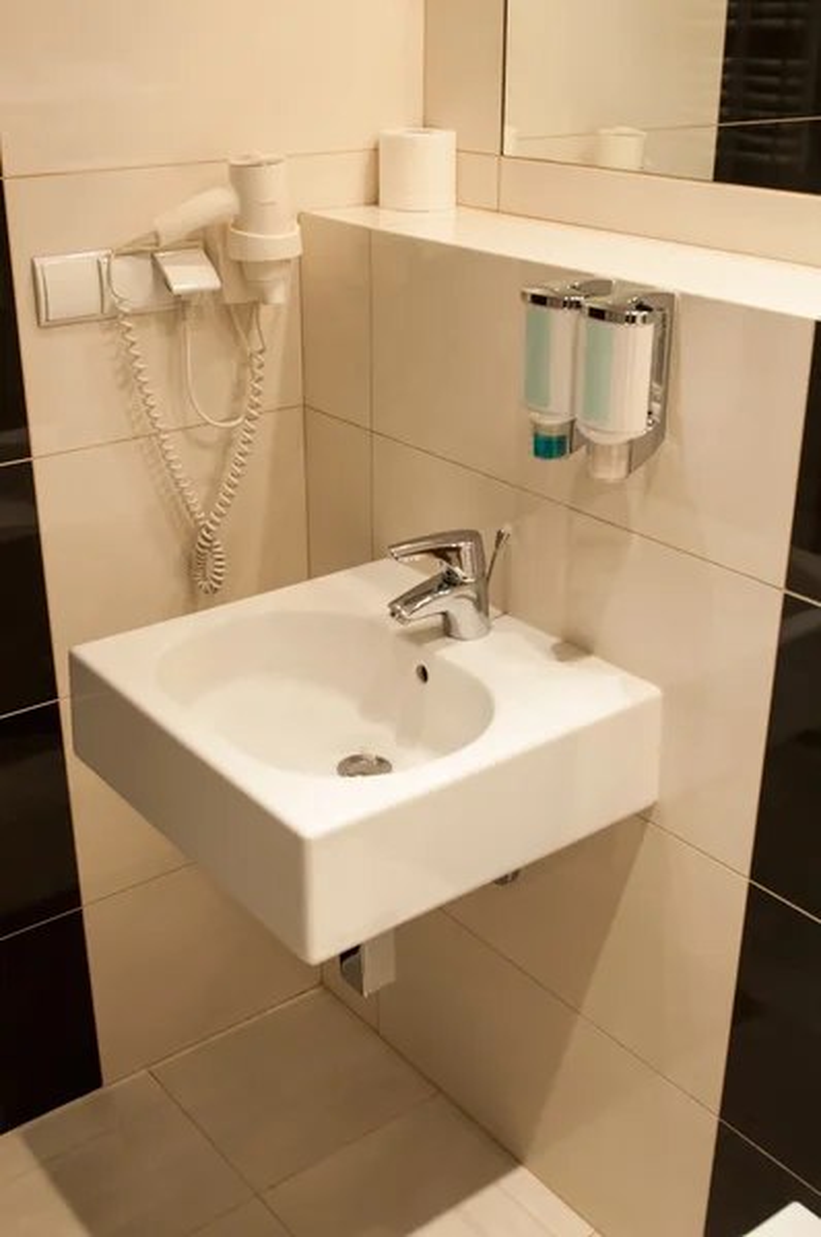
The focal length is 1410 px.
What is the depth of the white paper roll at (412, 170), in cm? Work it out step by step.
Opposite edges: (415, 127), (415, 213)
Physical size ≈ 11.4 cm
Apparent size = 213 - 127 = 86 px
Distance = focal length * physical size / apparent size = 1410 * 11.4 / 86 = 186.9 cm
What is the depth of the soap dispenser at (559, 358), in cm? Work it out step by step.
Opposite edges: (564, 283), (567, 457)
Physical size ≈ 17.8 cm
Apparent size = sqrt((567 - 564)^2 + (457 - 283)^2) = 174 px
Distance = focal length * physical size / apparent size = 1410 * 17.8 / 174 = 144.2 cm
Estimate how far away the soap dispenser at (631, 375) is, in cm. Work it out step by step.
Opposite edges: (630, 291), (616, 482)
Physical size ≈ 18.8 cm
Apparent size = sqrt((630 - 616)^2 + (482 - 291)^2) = 192 px
Distance = focal length * physical size / apparent size = 1410 * 18.8 / 192 = 138.1 cm
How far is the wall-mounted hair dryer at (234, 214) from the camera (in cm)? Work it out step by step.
Opposite edges: (264, 157), (264, 304)
Physical size ≈ 18.3 cm
Apparent size = 304 - 157 = 147 px
Distance = focal length * physical size / apparent size = 1410 * 18.3 / 147 = 175.5 cm
